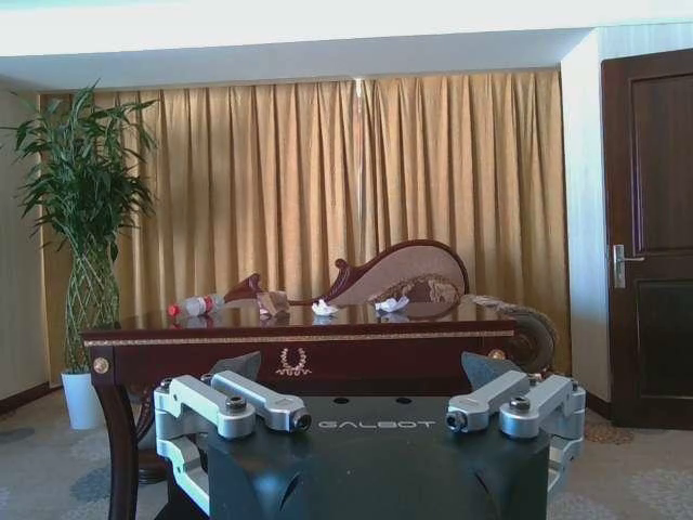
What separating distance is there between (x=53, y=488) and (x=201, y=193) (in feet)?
6.986

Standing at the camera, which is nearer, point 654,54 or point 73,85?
point 654,54

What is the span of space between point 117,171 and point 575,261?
3032 mm

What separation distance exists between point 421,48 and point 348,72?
1.870ft

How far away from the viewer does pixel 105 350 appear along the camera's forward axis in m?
1.164

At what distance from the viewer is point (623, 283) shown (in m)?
2.308

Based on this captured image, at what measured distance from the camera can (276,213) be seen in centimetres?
332.5

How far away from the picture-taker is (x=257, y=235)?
10.938 ft

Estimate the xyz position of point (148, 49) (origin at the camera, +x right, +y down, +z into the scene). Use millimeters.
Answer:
(-1155, -1280, 2516)

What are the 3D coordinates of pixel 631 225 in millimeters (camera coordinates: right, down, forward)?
(1585, -204, 2302)

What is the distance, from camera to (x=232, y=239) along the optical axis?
3.343 metres

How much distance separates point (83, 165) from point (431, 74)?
100.08 inches

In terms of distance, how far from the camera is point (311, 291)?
3290 mm

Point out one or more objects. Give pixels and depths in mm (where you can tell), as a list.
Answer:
- table [291,342]: 1142 mm
- bottle [195,308]: 1373 mm
- wads [325,309]

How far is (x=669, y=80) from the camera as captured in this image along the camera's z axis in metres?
2.245

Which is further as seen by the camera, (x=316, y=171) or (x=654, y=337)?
(x=316, y=171)

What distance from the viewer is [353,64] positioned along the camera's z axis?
284.4 cm
